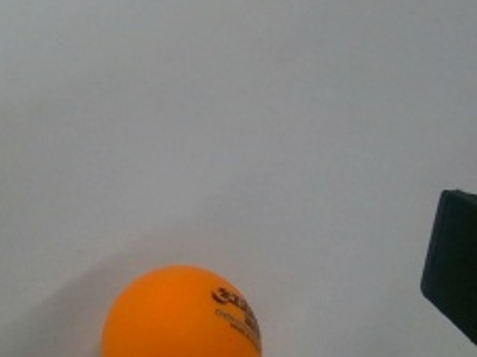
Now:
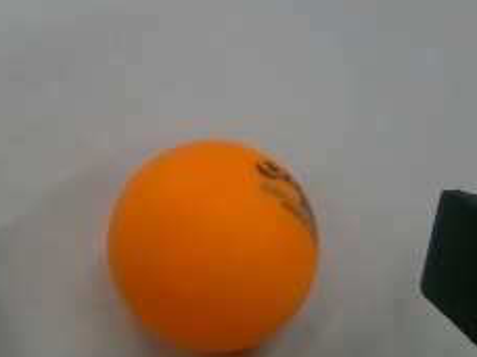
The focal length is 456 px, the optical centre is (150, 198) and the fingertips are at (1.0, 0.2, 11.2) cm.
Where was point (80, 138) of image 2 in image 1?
[77, 245]
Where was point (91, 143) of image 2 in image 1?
[87, 250]
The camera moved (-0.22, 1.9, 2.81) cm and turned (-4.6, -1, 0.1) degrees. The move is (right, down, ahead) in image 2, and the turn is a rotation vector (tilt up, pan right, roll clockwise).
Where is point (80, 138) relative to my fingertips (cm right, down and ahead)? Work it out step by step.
Match in image 1: (77, 245)
Lens distortion: small
Corrected for the turn = (77, 245) rotated by (4.6, 1, -0.1) degrees = (86, 208)
Parallax in y = 208 − 138 = 70 px
Pixels from centre = 208 − 198 = 10 px
Depth = (focal length × move down − pixels from centre × move ahead) / parallax = (456 × 1.9 − 10 × 2.81) / 70 = (866.4 − 28.1) / 70 = 838.3 / 70 = 12.0 cm
Right of the camera = (x − centre x) × depth / focal length = (80 − 150) × 12.0 / 456 = -1.8 cm
Down from the camera = (y − centre y) × depth / focal length = (138 − 198) × 12.0 / 456 = -1.6 cm
From the fingertips = (right, down, depth) − fingertips = (-1.8, -1.6, 12.0) − (1.0, 0.2, 11.2) = (-2.8, -1.8, 0.8) cm
Between the fingers? maybe
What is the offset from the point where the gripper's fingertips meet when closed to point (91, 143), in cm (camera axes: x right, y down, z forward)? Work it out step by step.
Match in image 1: (87, 250)
Lens distortion: small
Corrected for the turn = (87, 250) rotated by (4.6, 1, -0.1) degrees = (96, 213)
Parallax in y = 213 − 143 = 70 px
Pixels from centre = 213 − 198 = 15 px
Depth = (focal length × move down − pixels from centre × move ahead) / parallax = (456 × 1.9 − 15 × 2.81) / 70 = (866.4 − 42.15) / 70 = 824.25 / 70 = 11.8 cm
Right of the camera = (x − centre x) × depth / focal length = (91 − 150) × 11.8 / 456 = -1.5 cm
Down from the camera = (y − centre y) × depth / focal length = (143 − 198) × 11.8 / 456 = -1.4 cm
From the fingertips = (right, down, depth) − fingertips = (-1.5, -1.4, 11.8) − (1.0, 0.2, 11.2) = (-2.5, -1.6, 0.6) cm
Between the fingers? maybe
